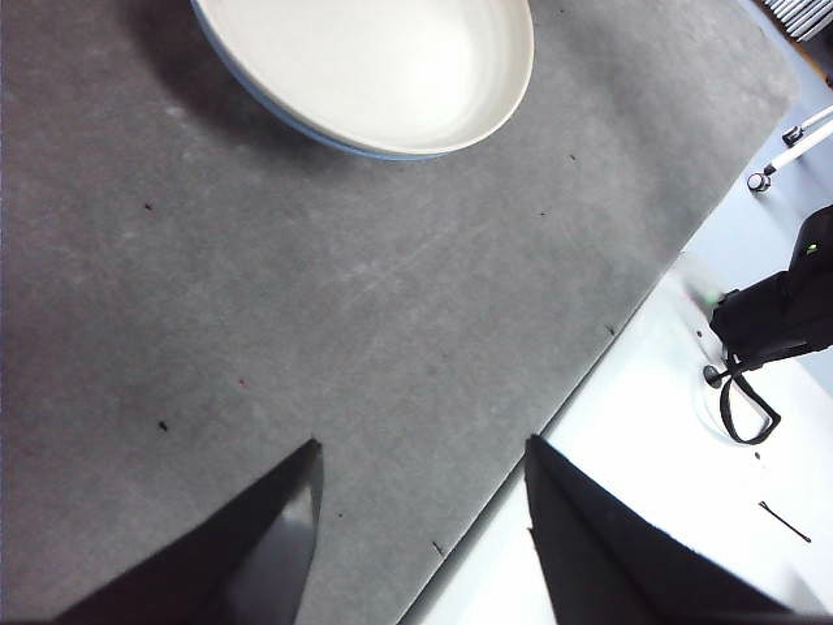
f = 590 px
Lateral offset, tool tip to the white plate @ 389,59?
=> It's 2.6 cm to the left.
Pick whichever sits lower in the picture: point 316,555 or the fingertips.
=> Point 316,555 is lower in the picture.
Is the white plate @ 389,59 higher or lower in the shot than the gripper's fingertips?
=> The white plate @ 389,59 is higher in the shot.
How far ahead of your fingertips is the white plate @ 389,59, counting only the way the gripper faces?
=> The white plate @ 389,59 is 32.8 cm ahead.
